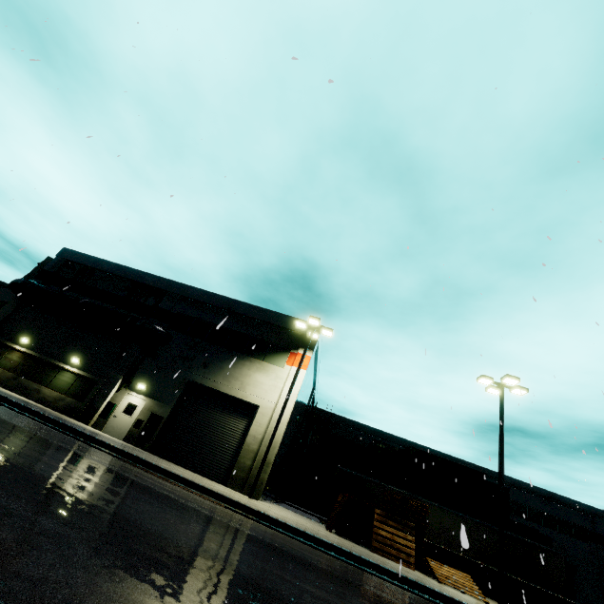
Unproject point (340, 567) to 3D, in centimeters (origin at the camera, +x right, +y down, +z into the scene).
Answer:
(105, 730, 826)

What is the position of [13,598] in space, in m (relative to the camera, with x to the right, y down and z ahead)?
(-1.86, 1.93, 1.95)

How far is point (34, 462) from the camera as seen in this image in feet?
18.2

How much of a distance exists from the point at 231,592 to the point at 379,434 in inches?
1505

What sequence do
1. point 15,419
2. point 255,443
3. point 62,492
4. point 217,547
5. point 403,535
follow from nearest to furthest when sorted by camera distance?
point 62,492, point 217,547, point 15,419, point 403,535, point 255,443

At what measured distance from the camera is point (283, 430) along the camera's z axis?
17.6 m

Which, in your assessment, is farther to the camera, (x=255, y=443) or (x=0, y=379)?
(x=0, y=379)

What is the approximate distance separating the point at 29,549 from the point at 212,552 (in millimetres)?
2938

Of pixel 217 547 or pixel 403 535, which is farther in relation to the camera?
pixel 403 535

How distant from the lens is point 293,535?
9.81 m

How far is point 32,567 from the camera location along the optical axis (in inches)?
93.2

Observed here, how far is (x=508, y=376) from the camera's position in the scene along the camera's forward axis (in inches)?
644

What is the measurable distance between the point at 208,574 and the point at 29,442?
6.28m

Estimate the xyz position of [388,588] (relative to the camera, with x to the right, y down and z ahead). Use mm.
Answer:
(2323, 7777, 8164)

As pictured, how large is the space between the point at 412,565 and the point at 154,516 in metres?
13.5

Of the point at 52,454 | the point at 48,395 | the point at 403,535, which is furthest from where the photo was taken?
the point at 48,395

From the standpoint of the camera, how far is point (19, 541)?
2.65m

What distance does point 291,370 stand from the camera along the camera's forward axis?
19.6m

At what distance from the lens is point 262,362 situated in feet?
66.1

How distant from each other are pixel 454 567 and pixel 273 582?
59.6 ft

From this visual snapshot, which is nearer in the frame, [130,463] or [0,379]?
[130,463]

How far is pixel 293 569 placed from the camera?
19.1 ft

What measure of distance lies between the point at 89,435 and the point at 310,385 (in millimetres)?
18067
